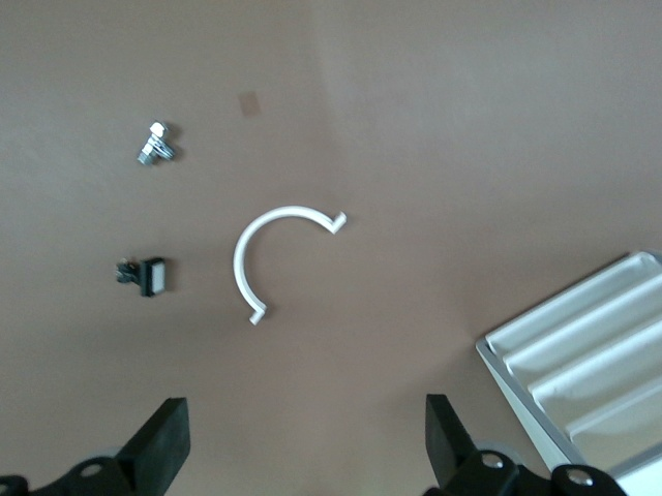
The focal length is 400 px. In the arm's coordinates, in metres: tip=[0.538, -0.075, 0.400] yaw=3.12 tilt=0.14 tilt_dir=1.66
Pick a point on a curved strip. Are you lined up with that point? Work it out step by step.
Curved strip: pixel (332, 224)
Where the gripper would land: (321, 230)
Offset right in the picture ~ 0.015 m
Offset up in the picture ~ 0.010 m
Picture right, in the arm's axes = (cos(yaw), sin(yaw)) = (cos(3.12), sin(3.12)) = (-1.000, 0.022)
Picture up, in the arm's axes = (-sin(yaw), cos(yaw)) = (-0.022, -1.000)
Move = offset right * picture right + offset up * picture up = 0.015 * (-1.000, 0.022) + 0.010 * (-0.022, -1.000) = (-0.015, -0.010) m
Goal = tip + move = (0.538, -0.075) + (-0.015, -0.010) = (0.523, -0.085) m
Distance to move = sqrt((-0.015)**2 + (-0.010)**2) = 0.018 m
Lined up (within 0.02 m)? 0.018 < 0.02, so yes
